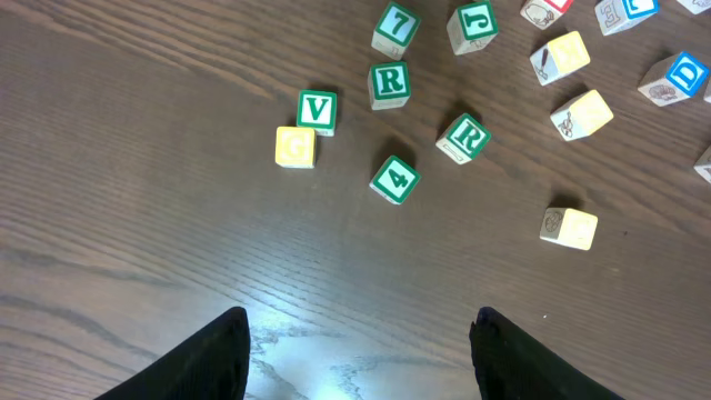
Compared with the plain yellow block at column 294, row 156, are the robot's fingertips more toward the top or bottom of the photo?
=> bottom
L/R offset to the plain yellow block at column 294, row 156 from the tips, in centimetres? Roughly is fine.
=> left: 5 cm
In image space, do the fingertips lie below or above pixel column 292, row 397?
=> above
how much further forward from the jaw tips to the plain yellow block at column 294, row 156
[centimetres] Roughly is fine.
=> 21 cm
